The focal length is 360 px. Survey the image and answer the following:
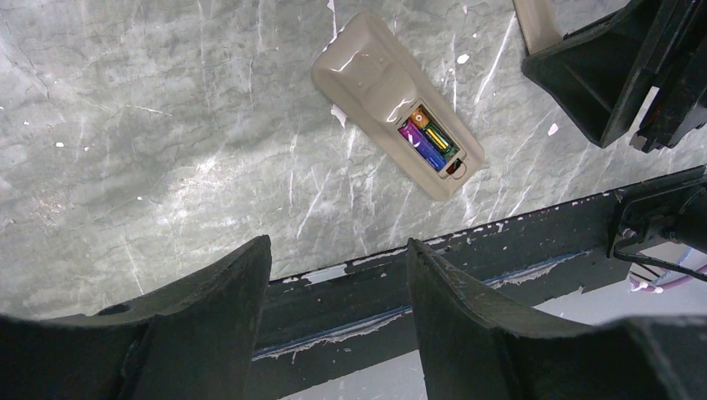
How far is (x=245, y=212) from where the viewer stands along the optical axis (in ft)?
0.749

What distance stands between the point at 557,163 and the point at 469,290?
25.9 cm

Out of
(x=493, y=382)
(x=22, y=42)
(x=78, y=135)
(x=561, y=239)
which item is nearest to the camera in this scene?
(x=493, y=382)

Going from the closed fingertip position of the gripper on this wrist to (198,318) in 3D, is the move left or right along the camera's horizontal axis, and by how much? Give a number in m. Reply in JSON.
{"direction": "left", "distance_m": 0.029}

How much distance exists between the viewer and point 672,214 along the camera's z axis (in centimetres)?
36.5

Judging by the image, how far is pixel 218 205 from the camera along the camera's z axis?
0.724ft

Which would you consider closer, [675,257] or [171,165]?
[171,165]

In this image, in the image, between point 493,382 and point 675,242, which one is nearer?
point 493,382

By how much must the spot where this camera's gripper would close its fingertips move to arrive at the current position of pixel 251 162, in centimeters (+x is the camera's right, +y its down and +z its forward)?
(-5.5, -4.2, 6.6)

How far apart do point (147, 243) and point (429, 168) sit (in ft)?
0.592

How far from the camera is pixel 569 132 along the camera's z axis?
0.289m

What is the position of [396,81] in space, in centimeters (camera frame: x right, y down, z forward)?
(2.4, -6.7, 20.0)

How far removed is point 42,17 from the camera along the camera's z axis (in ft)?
0.519

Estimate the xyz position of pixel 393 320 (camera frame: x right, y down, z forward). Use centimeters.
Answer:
(3.5, 10.1, 30.7)

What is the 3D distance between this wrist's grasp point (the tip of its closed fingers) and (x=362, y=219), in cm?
11.1

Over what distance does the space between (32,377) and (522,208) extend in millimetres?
324

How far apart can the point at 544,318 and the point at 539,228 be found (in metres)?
0.289

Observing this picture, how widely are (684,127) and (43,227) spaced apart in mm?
329

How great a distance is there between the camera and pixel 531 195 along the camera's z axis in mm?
305

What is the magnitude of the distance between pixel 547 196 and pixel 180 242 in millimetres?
293

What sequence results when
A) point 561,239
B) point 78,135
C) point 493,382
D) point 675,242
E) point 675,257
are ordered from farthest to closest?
1. point 675,257
2. point 675,242
3. point 561,239
4. point 78,135
5. point 493,382

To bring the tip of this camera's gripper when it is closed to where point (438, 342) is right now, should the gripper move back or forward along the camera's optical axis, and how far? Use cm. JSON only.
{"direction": "back", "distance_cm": 5.4}

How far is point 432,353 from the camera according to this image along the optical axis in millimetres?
103

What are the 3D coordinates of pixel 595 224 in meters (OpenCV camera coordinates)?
(0.239, 0.022, 0.350)

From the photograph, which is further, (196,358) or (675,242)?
(675,242)

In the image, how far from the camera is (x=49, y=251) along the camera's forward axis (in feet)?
0.657

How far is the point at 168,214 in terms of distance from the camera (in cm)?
21.3
